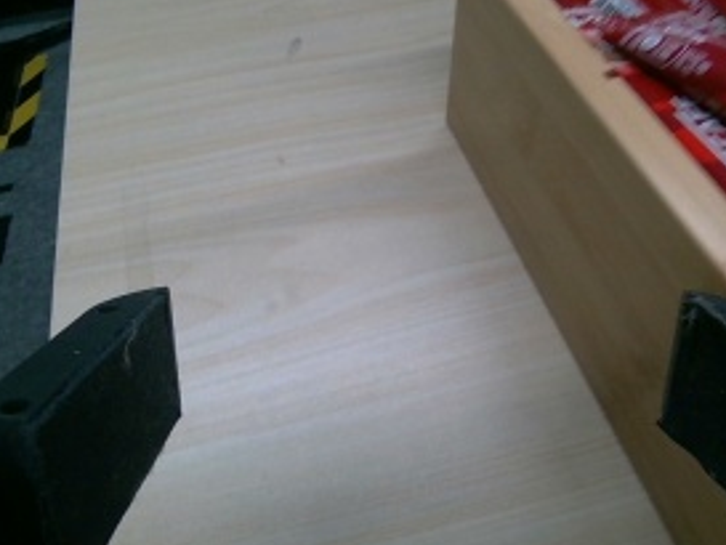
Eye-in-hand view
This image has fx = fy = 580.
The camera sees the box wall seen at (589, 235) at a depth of 16 centimetres.
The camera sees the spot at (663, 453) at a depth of 15 centimetres.
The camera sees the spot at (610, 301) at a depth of 15 centimetres.
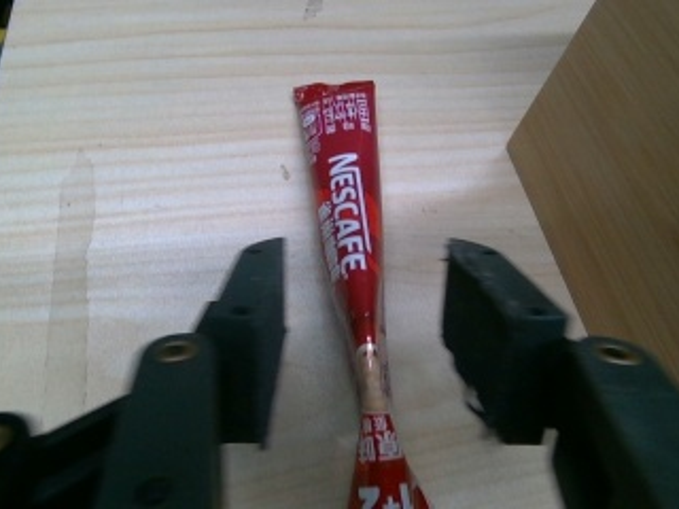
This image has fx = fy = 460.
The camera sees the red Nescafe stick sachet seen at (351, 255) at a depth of 10 centimetres.
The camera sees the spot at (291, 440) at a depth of 11 centimetres.
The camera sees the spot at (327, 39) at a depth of 17 centimetres.
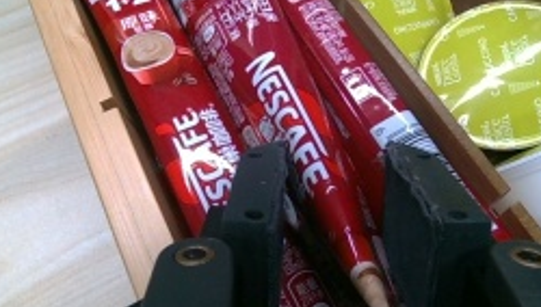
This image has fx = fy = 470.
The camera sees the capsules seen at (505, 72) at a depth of 14 centimetres.
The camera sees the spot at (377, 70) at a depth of 12 centimetres.
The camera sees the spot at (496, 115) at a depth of 14 centimetres.
